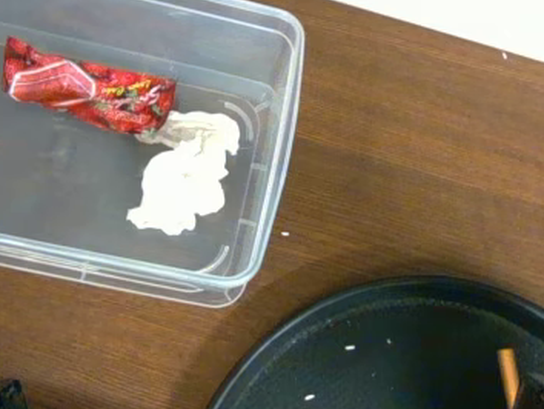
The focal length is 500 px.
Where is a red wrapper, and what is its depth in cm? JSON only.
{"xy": [114, 97], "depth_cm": 38.1}
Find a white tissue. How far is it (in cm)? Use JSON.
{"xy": [200, 134], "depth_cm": 37.2}
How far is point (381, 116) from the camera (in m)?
0.44
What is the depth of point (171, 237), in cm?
37.8
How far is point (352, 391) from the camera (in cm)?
36.2
